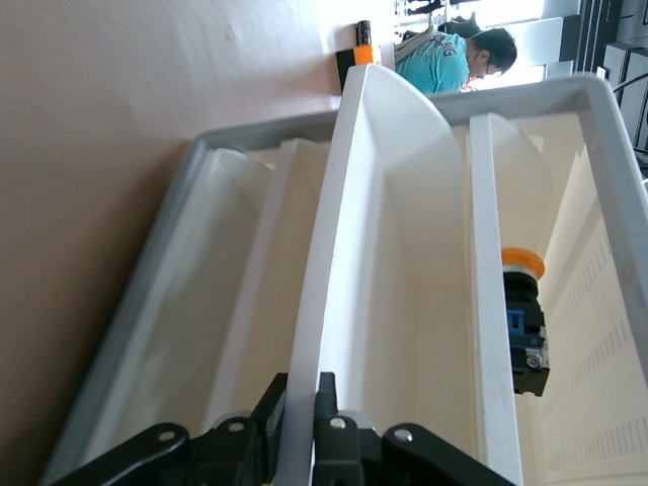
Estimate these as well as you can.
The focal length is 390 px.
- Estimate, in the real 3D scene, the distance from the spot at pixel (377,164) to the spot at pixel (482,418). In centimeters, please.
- 16.5 centimetres.
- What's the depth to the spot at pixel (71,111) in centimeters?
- 21.7 centimetres.
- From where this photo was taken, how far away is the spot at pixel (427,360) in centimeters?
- 31.9 centimetres.
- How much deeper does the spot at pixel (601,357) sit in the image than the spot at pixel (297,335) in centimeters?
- 8.9 centimetres.
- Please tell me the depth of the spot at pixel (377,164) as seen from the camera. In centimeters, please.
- 26.4 centimetres.
